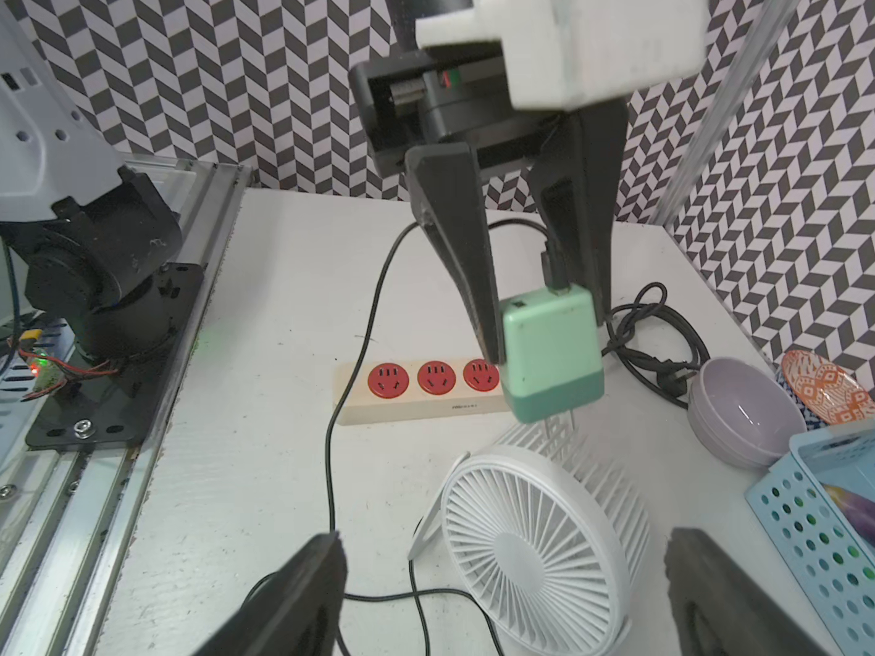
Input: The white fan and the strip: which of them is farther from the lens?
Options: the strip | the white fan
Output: the strip
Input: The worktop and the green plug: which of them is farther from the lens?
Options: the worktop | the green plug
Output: the worktop
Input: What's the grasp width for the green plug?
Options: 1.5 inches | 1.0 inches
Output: 1.5 inches
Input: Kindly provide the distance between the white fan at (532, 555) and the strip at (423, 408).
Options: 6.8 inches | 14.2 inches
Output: 6.8 inches
